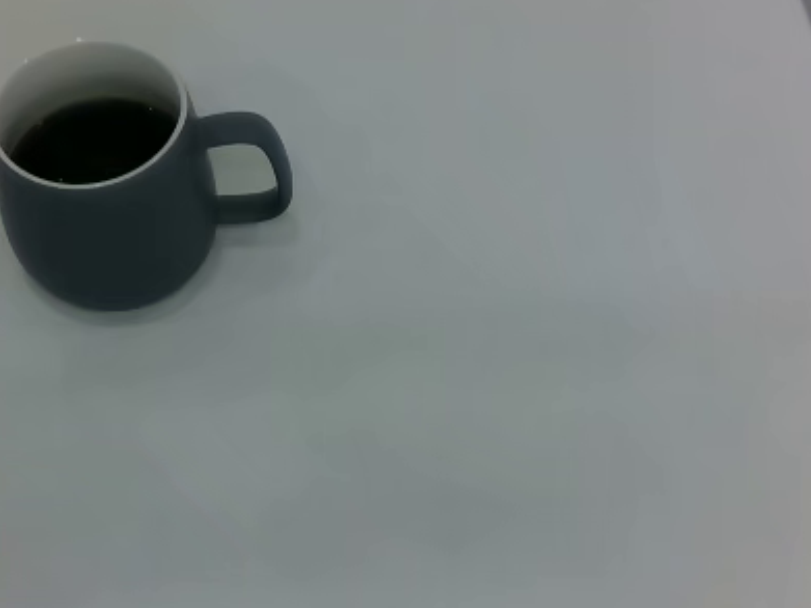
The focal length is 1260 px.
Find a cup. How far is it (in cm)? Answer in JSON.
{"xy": [108, 235], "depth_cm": 52.7}
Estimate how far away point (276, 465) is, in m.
0.537
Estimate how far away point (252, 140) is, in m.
0.577
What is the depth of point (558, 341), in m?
0.569
